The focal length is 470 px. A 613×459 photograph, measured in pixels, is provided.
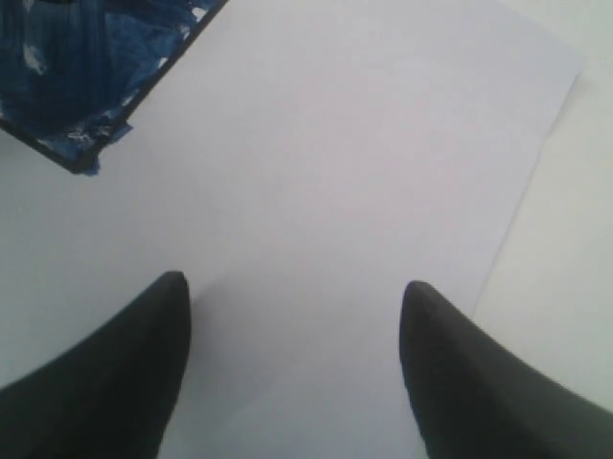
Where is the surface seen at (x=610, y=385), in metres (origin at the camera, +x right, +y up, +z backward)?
(0.090, -0.053, -0.140)

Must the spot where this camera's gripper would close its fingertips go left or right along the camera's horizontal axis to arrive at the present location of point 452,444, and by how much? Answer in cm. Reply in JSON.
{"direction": "right", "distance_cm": 2.8}

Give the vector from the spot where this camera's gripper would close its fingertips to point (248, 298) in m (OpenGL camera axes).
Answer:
(-0.015, 0.006, -0.012)

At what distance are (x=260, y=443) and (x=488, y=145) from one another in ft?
0.384

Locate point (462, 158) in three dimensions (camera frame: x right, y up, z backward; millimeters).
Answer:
(52, 17, -158)

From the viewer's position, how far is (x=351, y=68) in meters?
0.163

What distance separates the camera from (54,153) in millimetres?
137

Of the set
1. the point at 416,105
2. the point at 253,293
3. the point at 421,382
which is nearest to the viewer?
the point at 421,382

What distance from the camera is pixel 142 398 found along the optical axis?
0.284 ft

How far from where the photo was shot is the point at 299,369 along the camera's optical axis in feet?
0.421

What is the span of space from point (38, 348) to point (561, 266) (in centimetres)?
15.3

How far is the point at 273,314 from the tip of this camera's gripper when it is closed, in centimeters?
1.5

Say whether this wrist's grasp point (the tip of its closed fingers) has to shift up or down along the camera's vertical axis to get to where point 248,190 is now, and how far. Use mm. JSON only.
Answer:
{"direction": "up", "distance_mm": 37}

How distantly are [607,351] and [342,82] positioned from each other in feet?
0.386

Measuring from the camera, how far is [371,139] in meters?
0.155

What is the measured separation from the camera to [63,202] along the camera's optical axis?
13.3cm

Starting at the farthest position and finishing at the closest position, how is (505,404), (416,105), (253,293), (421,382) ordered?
1. (416,105)
2. (253,293)
3. (421,382)
4. (505,404)

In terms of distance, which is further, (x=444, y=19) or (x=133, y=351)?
(x=444, y=19)

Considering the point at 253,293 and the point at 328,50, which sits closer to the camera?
the point at 253,293

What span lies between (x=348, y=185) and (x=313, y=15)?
0.065 meters

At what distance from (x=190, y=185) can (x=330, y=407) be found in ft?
0.242

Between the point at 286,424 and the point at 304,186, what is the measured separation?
6.7 centimetres

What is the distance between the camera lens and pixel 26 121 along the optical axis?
0.139 meters

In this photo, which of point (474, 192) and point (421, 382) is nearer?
point (421, 382)

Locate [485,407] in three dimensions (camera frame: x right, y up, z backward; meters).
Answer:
(0.029, -0.032, -0.076)

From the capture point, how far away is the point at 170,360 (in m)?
0.102

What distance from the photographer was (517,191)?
0.157m
